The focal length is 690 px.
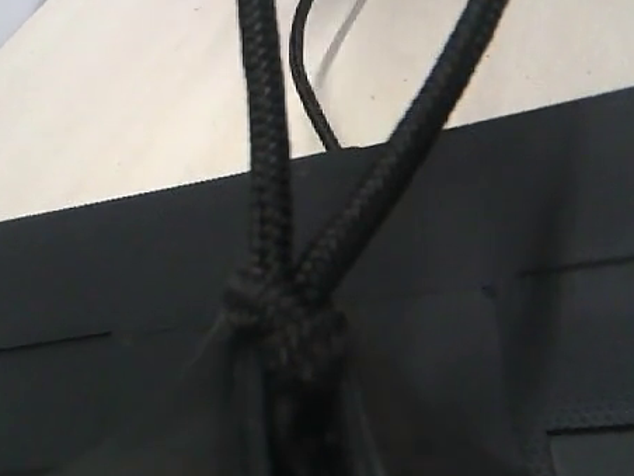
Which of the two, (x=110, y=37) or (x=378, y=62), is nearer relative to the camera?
(x=378, y=62)

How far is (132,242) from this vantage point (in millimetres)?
210

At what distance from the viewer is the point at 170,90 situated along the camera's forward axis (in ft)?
1.297

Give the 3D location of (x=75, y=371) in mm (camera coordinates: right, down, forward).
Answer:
(-63, 35, 182)

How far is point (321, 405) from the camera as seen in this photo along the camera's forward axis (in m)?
0.086

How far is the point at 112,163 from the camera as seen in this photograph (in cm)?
36.5

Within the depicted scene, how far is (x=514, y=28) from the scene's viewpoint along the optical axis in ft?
1.075

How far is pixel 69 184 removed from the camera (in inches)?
14.31

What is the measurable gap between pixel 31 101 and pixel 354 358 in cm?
41.1

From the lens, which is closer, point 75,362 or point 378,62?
point 75,362

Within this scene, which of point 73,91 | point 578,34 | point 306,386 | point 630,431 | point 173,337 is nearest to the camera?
point 306,386

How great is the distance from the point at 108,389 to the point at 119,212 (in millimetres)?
69

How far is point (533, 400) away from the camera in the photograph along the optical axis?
0.135 m

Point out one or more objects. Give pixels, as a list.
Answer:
- cord (258, 106)

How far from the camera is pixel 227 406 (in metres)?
0.082

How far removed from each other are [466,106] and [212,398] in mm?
245

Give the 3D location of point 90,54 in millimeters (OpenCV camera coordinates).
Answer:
(-155, -126, 464)

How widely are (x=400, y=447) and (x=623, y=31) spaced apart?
28.1 centimetres
